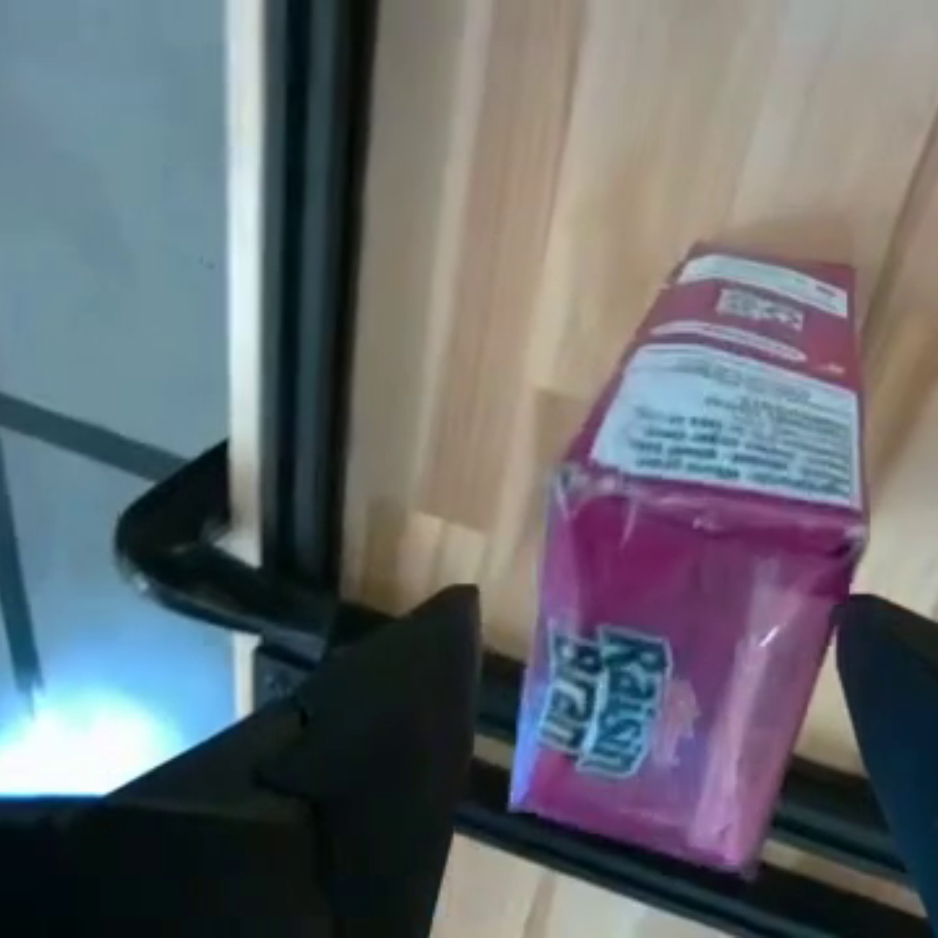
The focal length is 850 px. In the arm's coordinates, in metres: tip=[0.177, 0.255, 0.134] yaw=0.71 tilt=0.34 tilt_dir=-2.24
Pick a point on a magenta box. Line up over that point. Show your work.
Magenta box: at (707, 561)
Where the gripper would land: (663, 624)
Error right in the image ≈ 0.005 m
Error up in the image ≈ 0.010 m
Image right, in the arm's axes = (cos(yaw), sin(yaw)) = (cos(0.71), sin(0.71)) = (0.758, 0.652)
Image up, in the arm's axes = (-sin(yaw), cos(yaw)) = (-0.652, 0.758)
Move = error right × image right + error up × image up = 0.005 × (0.758, 0.652) + 0.010 × (-0.652, 0.758) = (-0.003, 0.011) m
Goal = tip + move = (0.177, 0.255) + (-0.003, 0.011) = (0.174, 0.266) m
Length of the move = √((-0.003)² + 0.011²) = 0.011 m
Lined up to begin with (within 0.02 m)? 0.011 < 0.02, so yes
